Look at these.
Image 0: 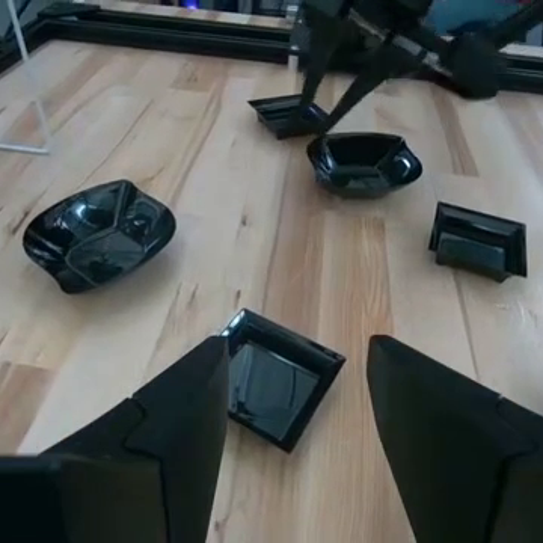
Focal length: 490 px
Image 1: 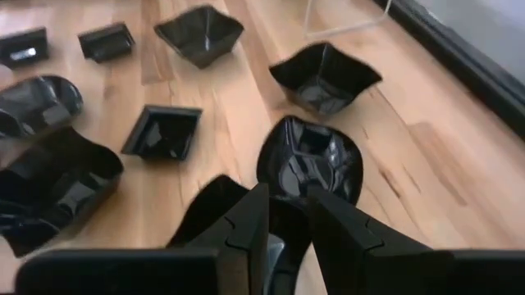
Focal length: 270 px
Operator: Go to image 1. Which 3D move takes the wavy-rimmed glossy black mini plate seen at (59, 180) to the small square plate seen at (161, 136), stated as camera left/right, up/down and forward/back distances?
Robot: right by 84 millimetres / up by 41 millimetres / forward by 22 millimetres
